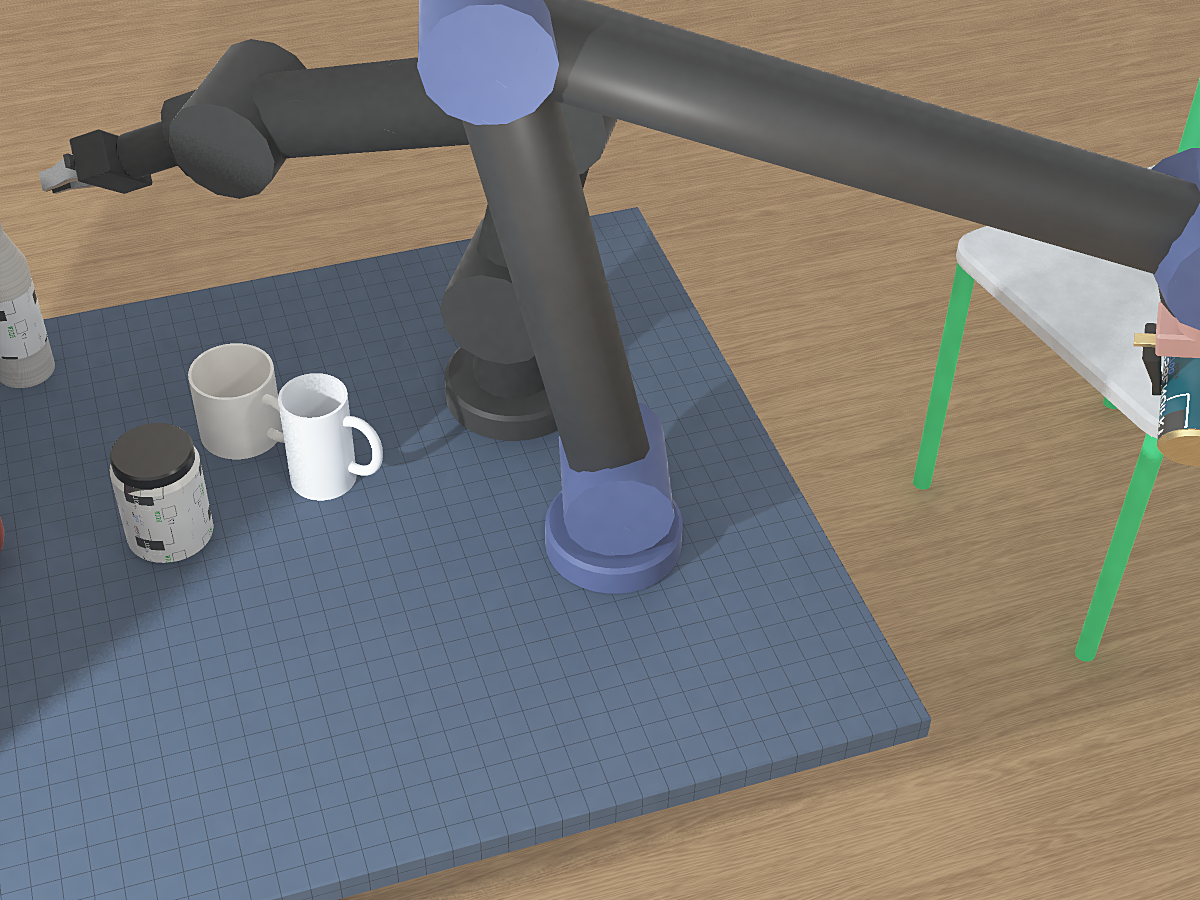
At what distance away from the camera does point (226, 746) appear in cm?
150.7

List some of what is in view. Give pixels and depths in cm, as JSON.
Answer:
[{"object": "jar", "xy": [160, 492], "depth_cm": 158.7}]

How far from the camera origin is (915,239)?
3112 mm

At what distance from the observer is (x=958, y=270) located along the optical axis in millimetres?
2377

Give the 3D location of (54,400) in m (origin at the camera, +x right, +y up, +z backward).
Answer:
(-0.568, 0.052, -1.814)

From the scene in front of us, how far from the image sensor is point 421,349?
1880 millimetres

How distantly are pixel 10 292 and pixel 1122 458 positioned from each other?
5.650ft

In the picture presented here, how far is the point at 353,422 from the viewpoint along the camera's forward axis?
1.66 metres

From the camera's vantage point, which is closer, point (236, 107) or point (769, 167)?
point (236, 107)

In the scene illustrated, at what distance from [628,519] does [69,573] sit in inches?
20.99

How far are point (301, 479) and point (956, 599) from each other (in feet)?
3.79

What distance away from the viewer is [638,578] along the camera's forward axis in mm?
1624

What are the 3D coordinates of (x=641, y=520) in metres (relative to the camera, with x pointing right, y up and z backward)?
(0.038, -0.064, -1.581)

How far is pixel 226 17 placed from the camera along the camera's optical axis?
142.08 inches

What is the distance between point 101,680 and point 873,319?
1.72 m

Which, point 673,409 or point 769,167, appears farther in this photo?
point 769,167

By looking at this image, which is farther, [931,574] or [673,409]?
[931,574]

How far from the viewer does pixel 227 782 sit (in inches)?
58.30
